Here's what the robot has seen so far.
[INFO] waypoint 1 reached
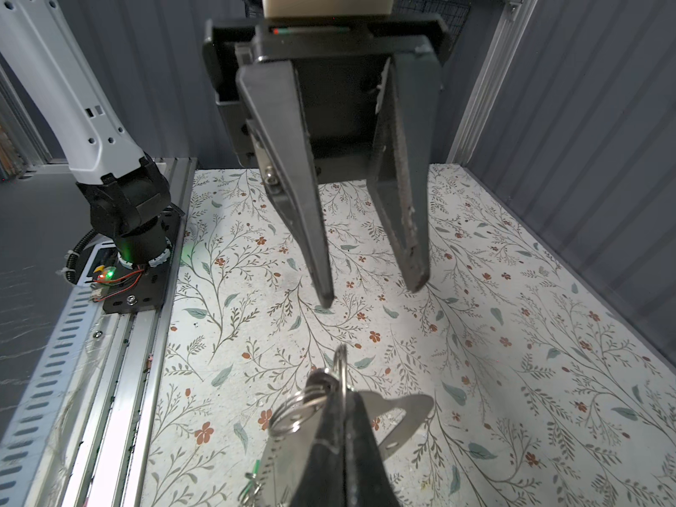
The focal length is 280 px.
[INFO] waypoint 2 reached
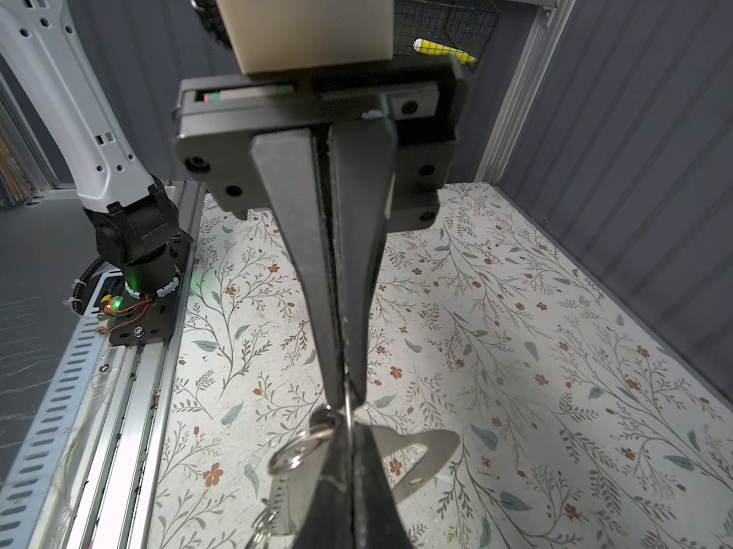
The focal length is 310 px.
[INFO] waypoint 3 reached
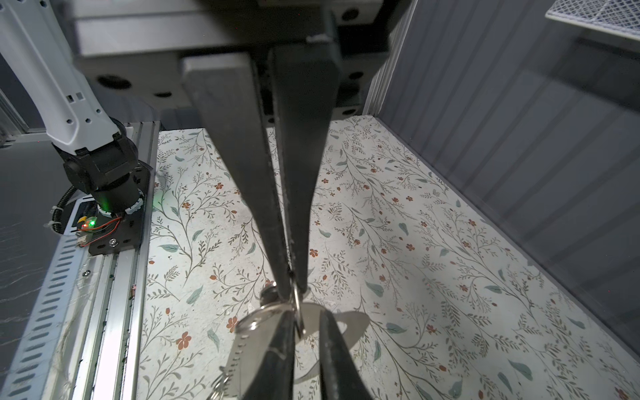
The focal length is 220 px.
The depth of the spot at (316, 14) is 6.5 cm.
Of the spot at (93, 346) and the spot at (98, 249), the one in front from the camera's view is the spot at (93, 346).
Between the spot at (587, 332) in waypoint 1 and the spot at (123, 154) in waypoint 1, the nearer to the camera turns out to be the spot at (123, 154) in waypoint 1.
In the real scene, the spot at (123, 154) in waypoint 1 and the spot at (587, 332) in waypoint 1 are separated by 71.3 cm, point to point.
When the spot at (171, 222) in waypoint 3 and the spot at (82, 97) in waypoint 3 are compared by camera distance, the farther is the spot at (171, 222) in waypoint 3.
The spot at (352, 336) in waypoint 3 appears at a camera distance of 29.6 cm.
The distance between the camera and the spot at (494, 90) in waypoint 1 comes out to 71.7 cm.
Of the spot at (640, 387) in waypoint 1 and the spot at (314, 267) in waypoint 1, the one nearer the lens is the spot at (314, 267) in waypoint 1.
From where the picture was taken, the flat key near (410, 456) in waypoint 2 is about 34.4 cm away.
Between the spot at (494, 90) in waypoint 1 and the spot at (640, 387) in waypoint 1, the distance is 65.8 cm.
